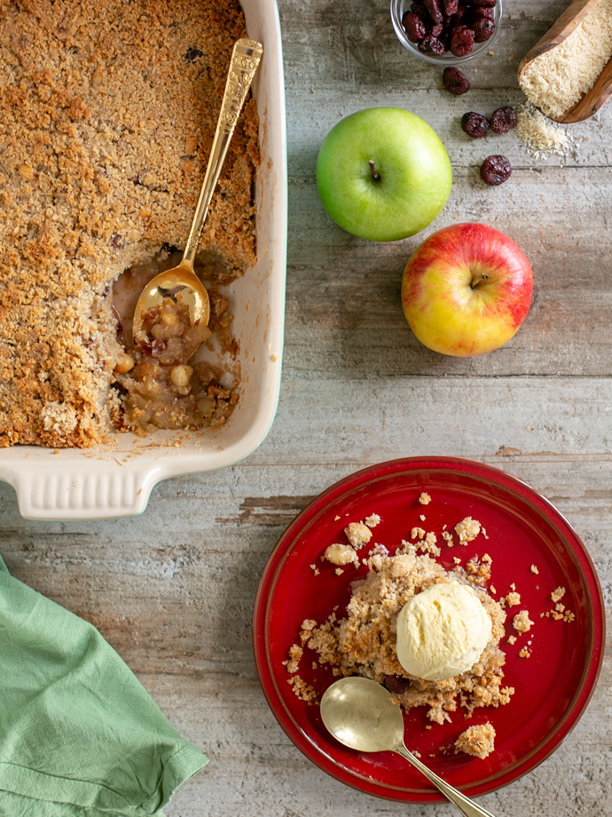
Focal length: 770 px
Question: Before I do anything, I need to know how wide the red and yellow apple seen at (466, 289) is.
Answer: My estimate is 7.8cm.

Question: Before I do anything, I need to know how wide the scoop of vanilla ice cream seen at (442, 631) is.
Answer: My estimate is 5.0cm.

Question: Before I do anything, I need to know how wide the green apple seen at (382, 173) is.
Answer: My estimate is 7.6cm.

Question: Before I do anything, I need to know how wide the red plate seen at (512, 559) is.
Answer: My estimate is 20.7cm.

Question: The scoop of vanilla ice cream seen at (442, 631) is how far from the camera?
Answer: Looks like 42.5cm.

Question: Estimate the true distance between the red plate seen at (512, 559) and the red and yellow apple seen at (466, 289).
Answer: Around 16.4cm, point to point.

